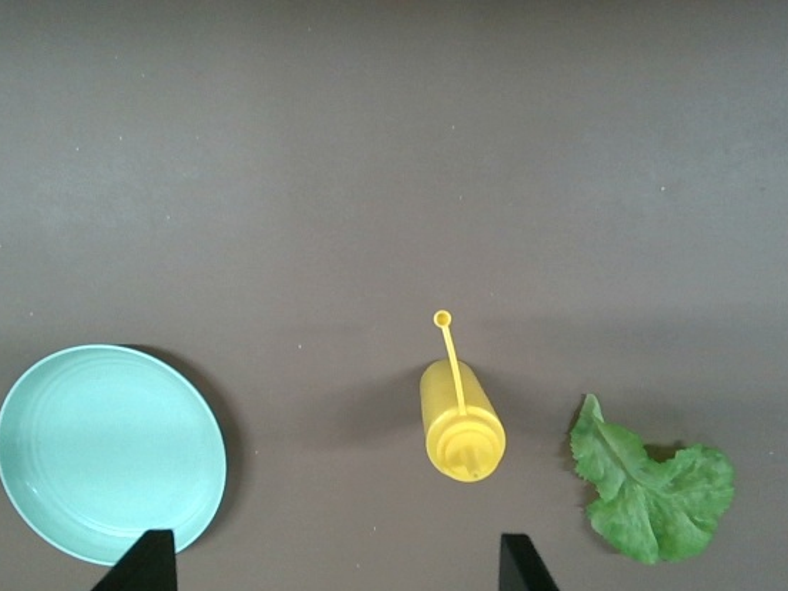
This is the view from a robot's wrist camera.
To close up the packing gap between the gripper and the leaf, which direction should the leaf be pushed, as seen from the camera, left or right?

Left

Rebuilding this photo as paper cutout layers, should the leaf be placed in front of the yellow squeeze bottle @ <463, 427>?

No

At a constant speed, which of the yellow squeeze bottle @ <463, 427> or the leaf would the camera reach later if heading straight for it?

The leaf

If someone meant to list the yellow squeeze bottle @ <463, 427> and the leaf from left to right but mistakenly went right to left, which would they name first, the leaf or the yellow squeeze bottle @ <463, 427>?

The leaf

